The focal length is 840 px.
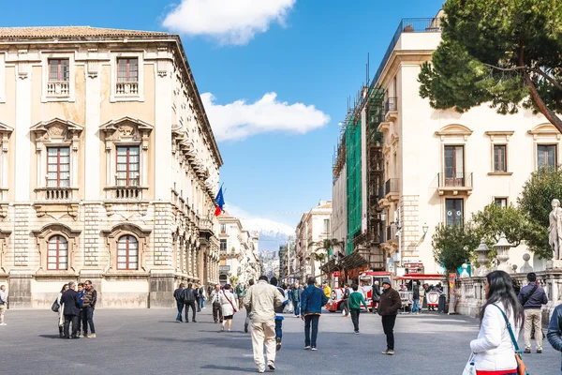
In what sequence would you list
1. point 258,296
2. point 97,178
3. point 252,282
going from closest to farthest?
1. point 258,296
2. point 252,282
3. point 97,178

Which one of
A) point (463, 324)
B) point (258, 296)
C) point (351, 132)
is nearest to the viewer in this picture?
point (258, 296)

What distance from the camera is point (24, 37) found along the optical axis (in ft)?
142

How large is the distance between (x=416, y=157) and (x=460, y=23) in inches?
1139

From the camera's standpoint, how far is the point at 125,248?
43.1 metres

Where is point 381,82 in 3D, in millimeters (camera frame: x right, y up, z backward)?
(6708, 7020, -55656)

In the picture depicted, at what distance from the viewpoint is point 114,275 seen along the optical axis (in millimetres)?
42594

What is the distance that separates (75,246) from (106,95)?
796 cm

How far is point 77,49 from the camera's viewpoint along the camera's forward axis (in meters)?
43.6

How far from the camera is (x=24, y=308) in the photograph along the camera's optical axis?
141 ft

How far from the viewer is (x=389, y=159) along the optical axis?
53.5 meters

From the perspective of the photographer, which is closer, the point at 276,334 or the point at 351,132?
the point at 276,334

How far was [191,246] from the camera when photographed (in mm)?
54219

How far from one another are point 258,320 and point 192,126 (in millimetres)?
43078

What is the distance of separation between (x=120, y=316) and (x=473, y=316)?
14.5m

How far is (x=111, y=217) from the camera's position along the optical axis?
141 ft

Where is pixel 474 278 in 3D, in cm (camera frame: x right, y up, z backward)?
(758, -358, -3275)

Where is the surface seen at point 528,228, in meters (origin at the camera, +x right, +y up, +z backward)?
(11.83, -1.95, -39.91)

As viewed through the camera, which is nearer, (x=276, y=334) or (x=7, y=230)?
(x=276, y=334)

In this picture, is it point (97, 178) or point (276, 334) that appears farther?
point (97, 178)

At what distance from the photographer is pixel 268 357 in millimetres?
14133

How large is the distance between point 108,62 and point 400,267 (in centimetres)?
1960

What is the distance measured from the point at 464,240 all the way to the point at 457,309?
5.72m
